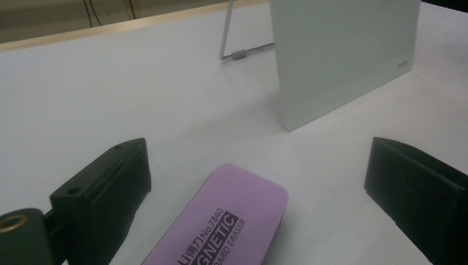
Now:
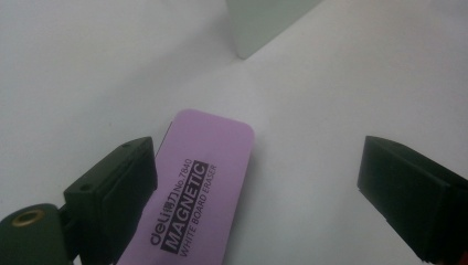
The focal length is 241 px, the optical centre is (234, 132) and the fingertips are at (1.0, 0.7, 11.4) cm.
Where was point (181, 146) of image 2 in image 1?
[215, 196]
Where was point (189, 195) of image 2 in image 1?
[214, 244]
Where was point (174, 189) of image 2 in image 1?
[201, 235]
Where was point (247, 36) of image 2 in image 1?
[295, 112]
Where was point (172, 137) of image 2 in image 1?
[209, 186]
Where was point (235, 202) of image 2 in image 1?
[259, 261]
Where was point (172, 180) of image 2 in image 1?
[201, 226]
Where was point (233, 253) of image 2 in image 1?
out of view
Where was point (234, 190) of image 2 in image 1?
[260, 249]
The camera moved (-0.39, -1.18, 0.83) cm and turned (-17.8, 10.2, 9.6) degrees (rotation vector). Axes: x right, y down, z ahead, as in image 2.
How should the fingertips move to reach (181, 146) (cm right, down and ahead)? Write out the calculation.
In image 1: (215, 196)
Lens distortion: small
Corrected for the turn = (215, 196) rotated by (17.8, -10.2, -9.6) degrees = (177, 126)
Shift in y = 126 - 146 = -20 px
Pixels from centre = 126 - 132 = -6 px
Depth = (focal length * move down - pixels from centre * move ahead) / shift = (241 * (-1.18) - (-6) * 0.83) / (-20) = (-284.38 - (-4.98)) / (-20) = -279.4 / (-20) = 14.0 cm
Right of the camera = (x - centre x) * depth / focal length = (181 - 234) * 14.0 / 241 = -3.1 cm
Down from the camera = (y - centre y) * depth / focal length = (146 - 132) * 14.0 / 241 = 0.8 cm
Offset = (right, down, depth) - fingertips = (-3.1, 0.8, 14.0) - (1.0, 0.7, 11.4) = (-4.1, 0.1, 2.6) cm
Between the fingers? no
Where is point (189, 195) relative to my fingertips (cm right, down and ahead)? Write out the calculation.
In image 1: (214, 244)
Lens distortion: small
Corrected for the turn = (214, 244) rotated by (17.8, -10.2, -9.6) degrees = (185, 169)
Shift in y = 169 - 195 = -26 px
Pixels from centre = 169 - 132 = 37 px
Depth = (focal length * move down - pixels from centre * move ahead) / shift = (241 * (-1.18) - 37 * 0.83) / (-26) = (-284.38 - 30.71) / (-26) = -315.09 / (-26) = 12.1 cm
Right of the camera = (x - centre x) * depth / focal length = (189 - 234) * 12.1 / 241 = -2.3 cm
Down from the camera = (y - centre y) * depth / focal length = (195 - 132) * 12.1 / 241 = 3.2 cm
Offset = (right, down, depth) - fingertips = (-2.3, 3.2, 12.1) - (1.0, 0.7, 11.4) = (-3.3, 2.5, 0.7) cm
Between the fingers? no
